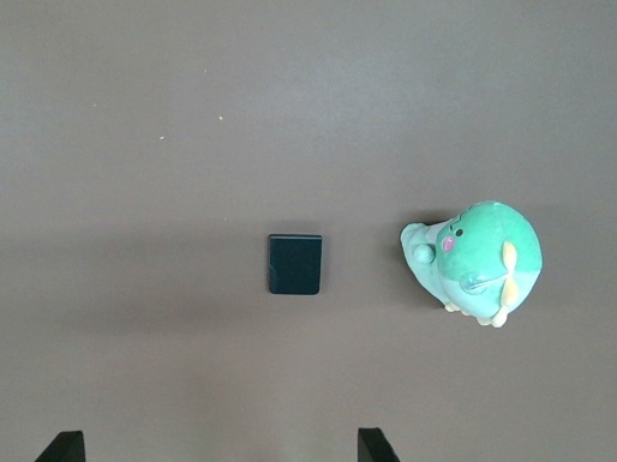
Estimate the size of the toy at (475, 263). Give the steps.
True size: about 12.8 cm
Endpoints: (460, 214), (496, 327)
Size in pixels = sqrt((496 - 460)^2 + (327 - 214)^2) = 119 px
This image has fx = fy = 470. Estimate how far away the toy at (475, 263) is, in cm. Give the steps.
Distance from the camera = focal length * true size / size in pixels = 470 * 12.8 / 119 = 50.6 cm
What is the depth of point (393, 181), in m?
0.624
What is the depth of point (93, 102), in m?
0.618
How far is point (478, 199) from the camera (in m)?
0.624
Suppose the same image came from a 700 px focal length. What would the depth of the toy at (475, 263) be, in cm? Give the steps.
Distance from the camera = focal length * true size / size in pixels = 700 * 12.8 / 119 = 75.3 cm
